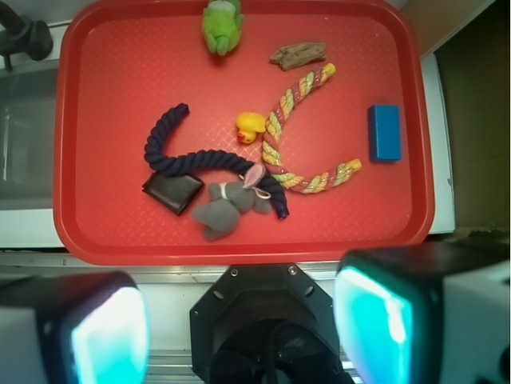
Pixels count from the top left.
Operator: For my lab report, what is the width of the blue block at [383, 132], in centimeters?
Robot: 3.5 centimeters
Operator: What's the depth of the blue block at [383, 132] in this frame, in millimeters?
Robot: 288 millimeters
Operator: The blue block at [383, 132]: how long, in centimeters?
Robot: 6.5 centimeters
